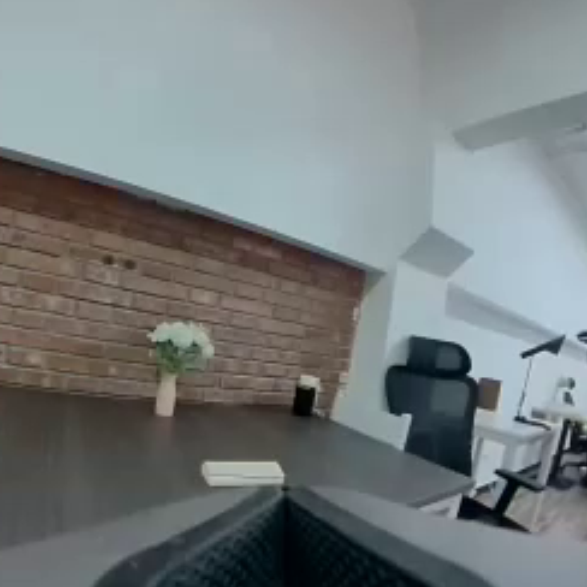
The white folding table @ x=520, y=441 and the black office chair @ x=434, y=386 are 25 inches apart.
